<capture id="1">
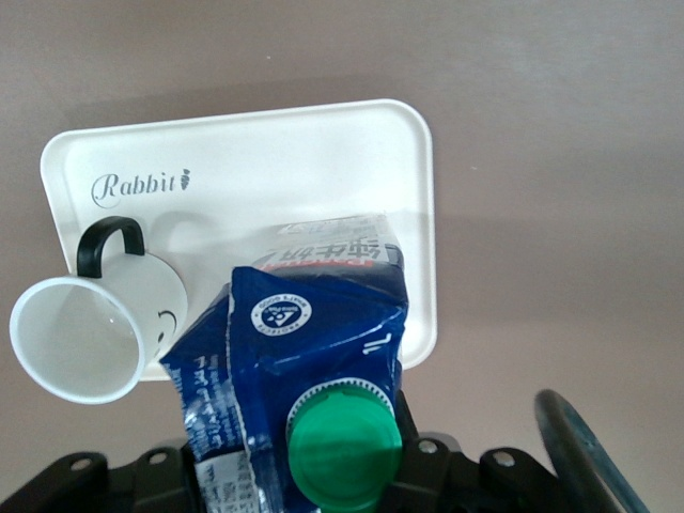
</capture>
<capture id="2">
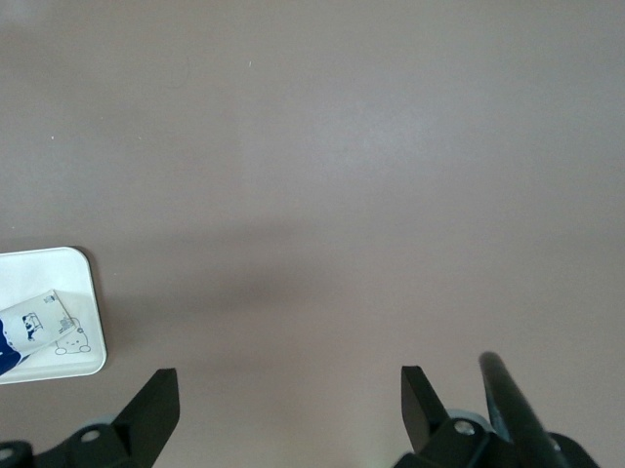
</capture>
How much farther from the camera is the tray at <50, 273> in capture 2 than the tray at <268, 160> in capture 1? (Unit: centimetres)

28.9 cm.

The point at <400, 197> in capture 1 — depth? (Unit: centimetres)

32.1 cm.

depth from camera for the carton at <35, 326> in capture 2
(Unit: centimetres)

56.1 cm.

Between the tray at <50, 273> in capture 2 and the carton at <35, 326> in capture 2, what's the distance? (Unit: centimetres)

8.9 cm.

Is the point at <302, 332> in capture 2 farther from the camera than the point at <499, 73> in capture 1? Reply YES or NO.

YES.

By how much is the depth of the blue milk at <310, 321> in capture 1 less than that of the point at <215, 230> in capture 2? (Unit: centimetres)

49.6 cm.

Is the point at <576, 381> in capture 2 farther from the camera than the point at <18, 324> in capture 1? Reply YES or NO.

YES.

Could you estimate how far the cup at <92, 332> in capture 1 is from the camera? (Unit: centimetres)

33.4 cm.

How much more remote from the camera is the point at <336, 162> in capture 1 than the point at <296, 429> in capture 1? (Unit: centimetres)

22.0 cm.

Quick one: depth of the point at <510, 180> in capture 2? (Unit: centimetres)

59.6 cm.

